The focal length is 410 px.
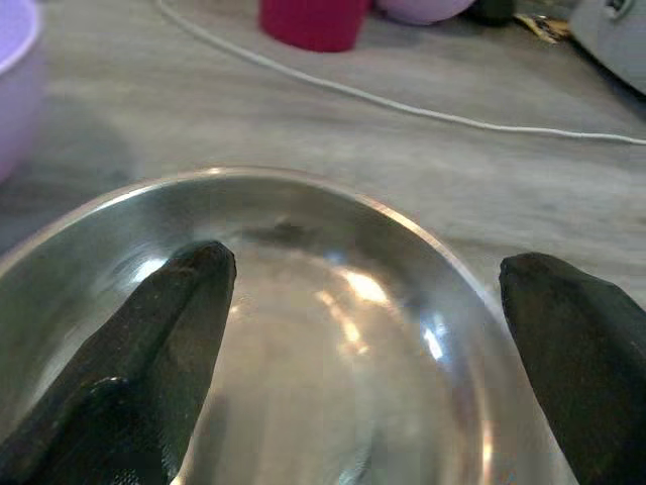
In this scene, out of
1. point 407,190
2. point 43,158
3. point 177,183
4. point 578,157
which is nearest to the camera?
point 177,183

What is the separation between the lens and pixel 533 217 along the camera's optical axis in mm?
229

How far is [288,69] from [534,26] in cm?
34.0

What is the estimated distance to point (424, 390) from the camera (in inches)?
5.59

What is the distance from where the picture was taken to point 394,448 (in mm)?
130

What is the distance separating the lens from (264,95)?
0.840 feet

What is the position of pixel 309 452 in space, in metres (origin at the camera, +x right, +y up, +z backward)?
(-0.004, -0.065, -0.122)

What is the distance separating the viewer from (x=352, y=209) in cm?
16.0

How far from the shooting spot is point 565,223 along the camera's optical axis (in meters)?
0.232

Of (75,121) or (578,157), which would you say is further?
(578,157)

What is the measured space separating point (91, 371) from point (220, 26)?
0.308 meters

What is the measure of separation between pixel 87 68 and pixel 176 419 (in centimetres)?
23.9

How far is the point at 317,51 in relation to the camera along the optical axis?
1.025 feet

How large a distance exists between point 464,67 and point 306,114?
0.181 metres

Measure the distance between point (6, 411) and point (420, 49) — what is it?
365 mm

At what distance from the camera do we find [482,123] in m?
0.292

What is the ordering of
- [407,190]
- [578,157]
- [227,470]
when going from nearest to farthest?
1. [227,470]
2. [407,190]
3. [578,157]

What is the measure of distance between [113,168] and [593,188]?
0.930 feet

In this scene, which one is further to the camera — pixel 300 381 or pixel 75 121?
pixel 75 121

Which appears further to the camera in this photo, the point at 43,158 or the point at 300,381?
the point at 43,158

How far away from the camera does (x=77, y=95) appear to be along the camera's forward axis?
217mm

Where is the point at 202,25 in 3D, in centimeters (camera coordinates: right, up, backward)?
(-9.0, 15.4, -30.1)

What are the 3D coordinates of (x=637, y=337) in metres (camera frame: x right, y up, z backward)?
(0.048, -0.016, -0.062)
